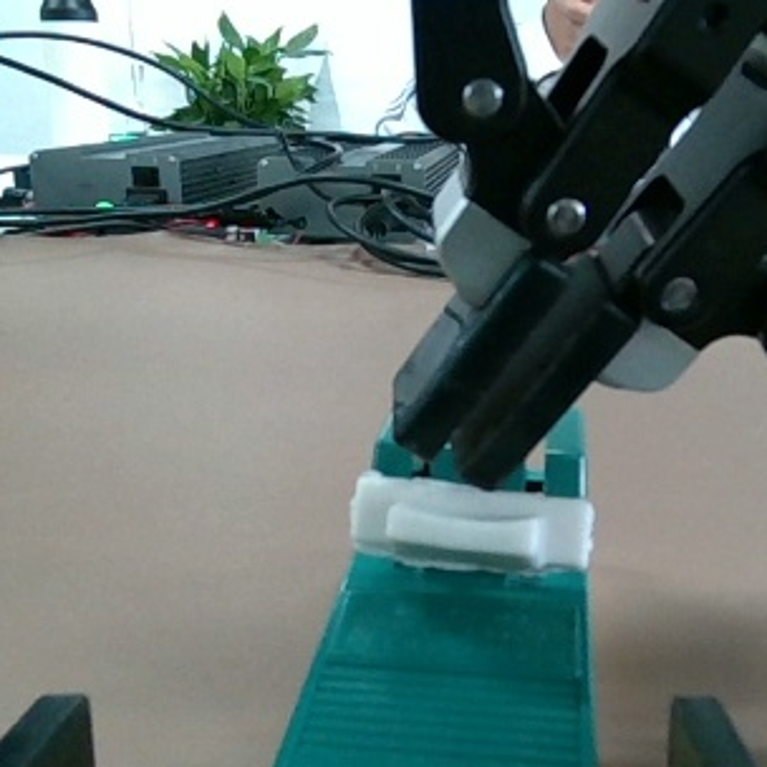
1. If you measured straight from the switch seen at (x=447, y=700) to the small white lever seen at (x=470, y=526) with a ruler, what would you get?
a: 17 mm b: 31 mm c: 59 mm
b
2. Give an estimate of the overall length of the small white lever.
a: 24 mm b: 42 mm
b
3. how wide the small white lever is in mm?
13 mm
